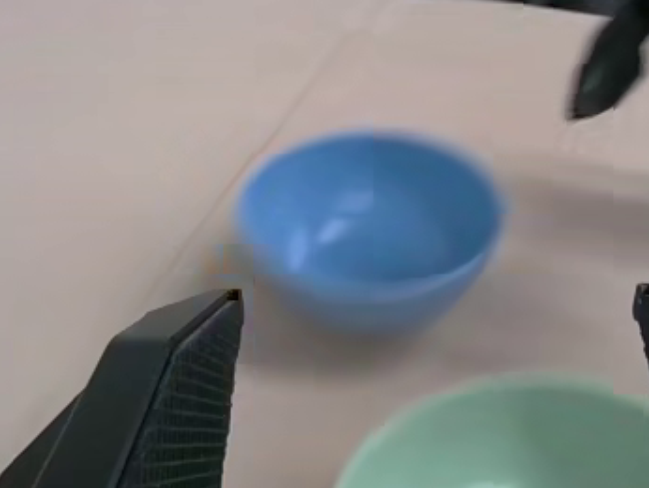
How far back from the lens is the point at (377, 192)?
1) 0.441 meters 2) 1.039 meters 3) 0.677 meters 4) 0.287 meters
1) 0.441 meters

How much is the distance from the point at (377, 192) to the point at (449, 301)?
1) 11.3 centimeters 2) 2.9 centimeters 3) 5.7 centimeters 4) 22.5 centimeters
1) 11.3 centimeters

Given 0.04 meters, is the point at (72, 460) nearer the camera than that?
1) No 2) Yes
1) No

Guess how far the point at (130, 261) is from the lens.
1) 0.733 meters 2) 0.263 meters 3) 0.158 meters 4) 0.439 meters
4) 0.439 meters

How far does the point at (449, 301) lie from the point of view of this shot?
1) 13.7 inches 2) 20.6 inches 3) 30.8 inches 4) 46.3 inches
1) 13.7 inches

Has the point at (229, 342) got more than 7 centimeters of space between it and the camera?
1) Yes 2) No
1) Yes

